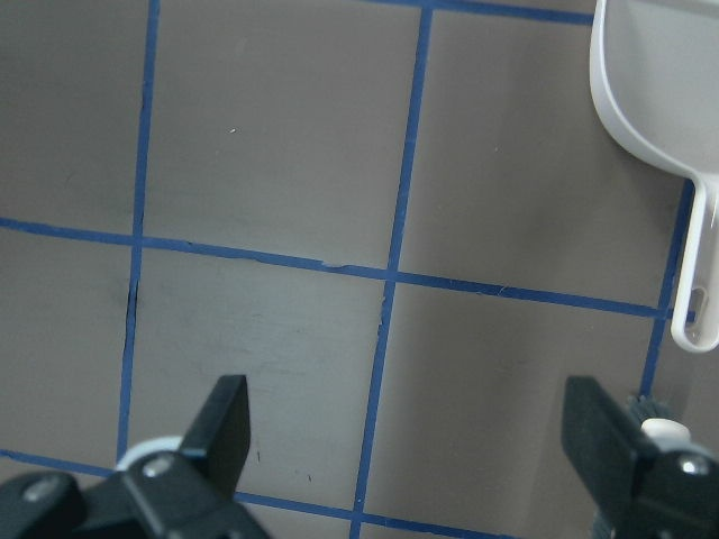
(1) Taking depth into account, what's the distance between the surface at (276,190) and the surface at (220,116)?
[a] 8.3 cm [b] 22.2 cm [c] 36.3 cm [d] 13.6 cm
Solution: a
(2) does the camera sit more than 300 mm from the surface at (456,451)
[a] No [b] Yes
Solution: b
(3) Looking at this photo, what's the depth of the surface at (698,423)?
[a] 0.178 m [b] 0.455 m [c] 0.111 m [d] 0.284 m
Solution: b
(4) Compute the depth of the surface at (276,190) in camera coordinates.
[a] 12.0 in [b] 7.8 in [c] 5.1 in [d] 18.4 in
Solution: d
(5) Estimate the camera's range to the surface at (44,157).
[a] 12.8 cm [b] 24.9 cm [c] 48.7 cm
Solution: c
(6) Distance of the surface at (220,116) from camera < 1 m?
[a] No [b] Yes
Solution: b
